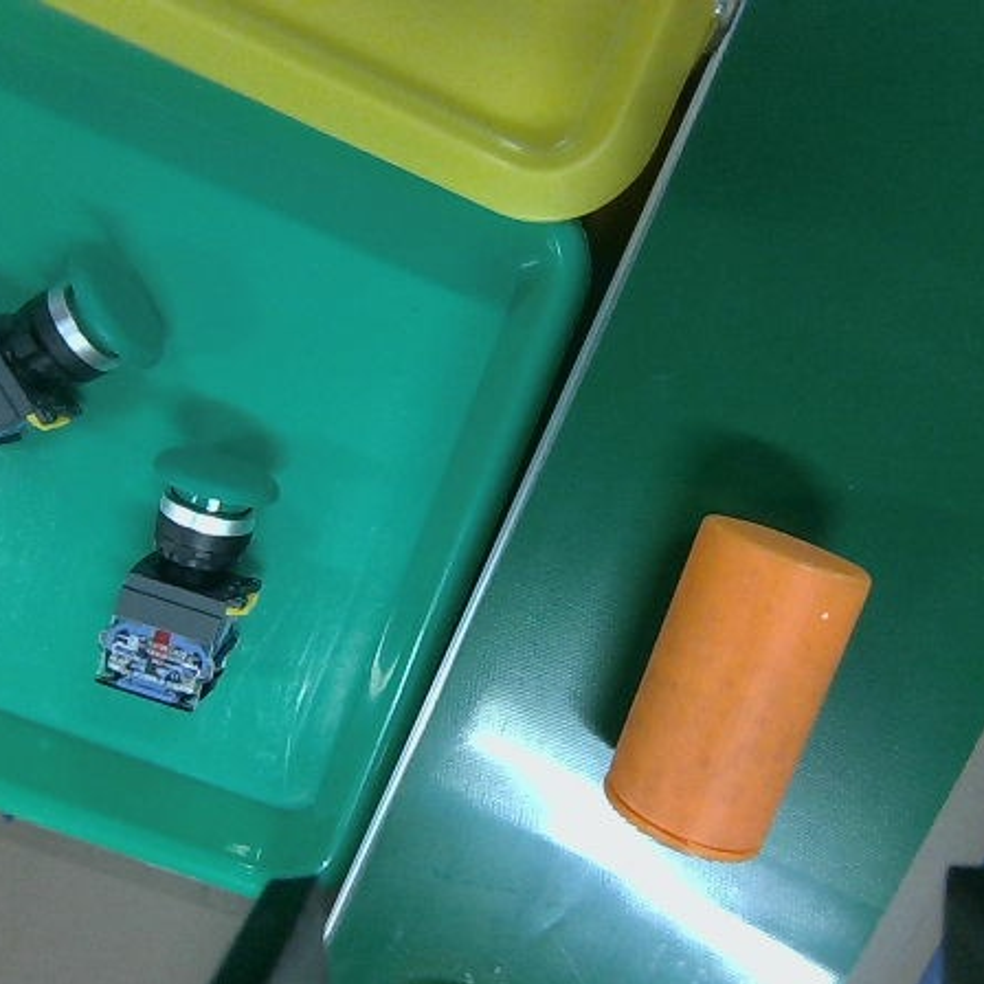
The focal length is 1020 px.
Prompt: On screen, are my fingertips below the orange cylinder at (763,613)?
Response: Yes

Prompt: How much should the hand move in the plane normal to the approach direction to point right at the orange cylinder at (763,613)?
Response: Right: 4.0 cm, up: 2.6 cm

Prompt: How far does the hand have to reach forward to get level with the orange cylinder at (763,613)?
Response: About 9.6 cm

